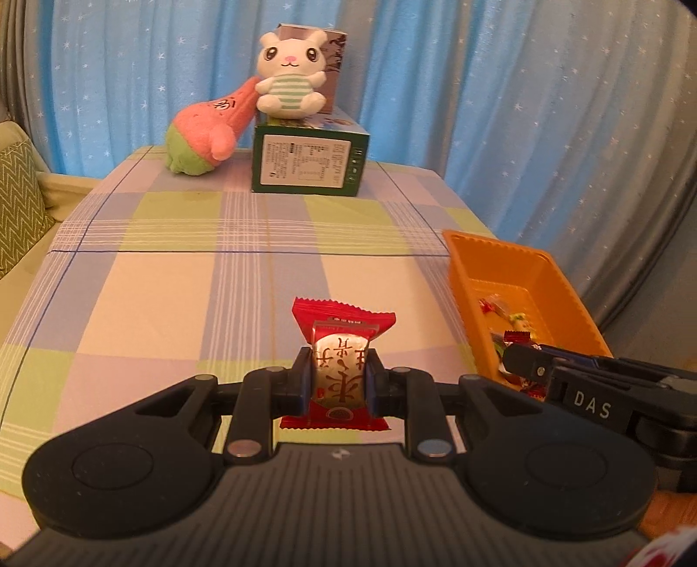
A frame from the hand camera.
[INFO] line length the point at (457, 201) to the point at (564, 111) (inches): 20.2
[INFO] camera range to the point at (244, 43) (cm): 70.4
